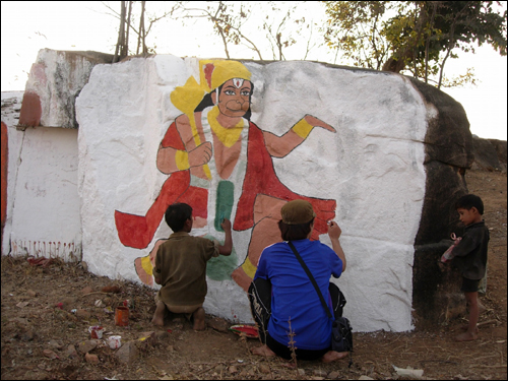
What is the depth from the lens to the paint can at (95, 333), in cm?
284.9
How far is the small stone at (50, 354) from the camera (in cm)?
249.6
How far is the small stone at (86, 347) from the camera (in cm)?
262.7
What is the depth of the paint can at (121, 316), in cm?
307.0
